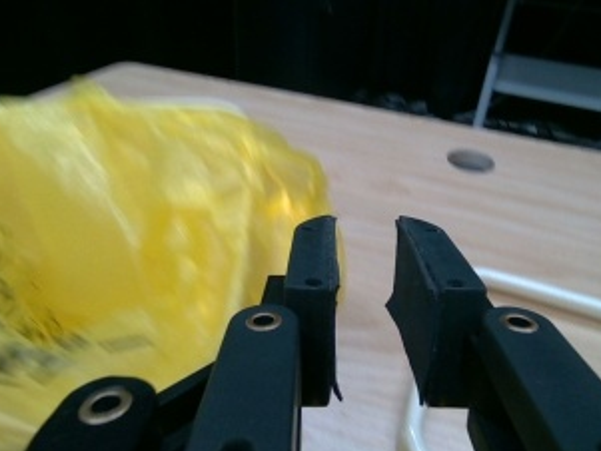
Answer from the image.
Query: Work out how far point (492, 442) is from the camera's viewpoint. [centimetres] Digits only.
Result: 6.6
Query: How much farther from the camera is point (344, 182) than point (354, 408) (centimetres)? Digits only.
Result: 18.1
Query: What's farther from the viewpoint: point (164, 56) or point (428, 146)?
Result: point (164, 56)
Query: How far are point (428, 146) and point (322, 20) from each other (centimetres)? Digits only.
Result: 122.2
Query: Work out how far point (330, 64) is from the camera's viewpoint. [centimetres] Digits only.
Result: 171.7
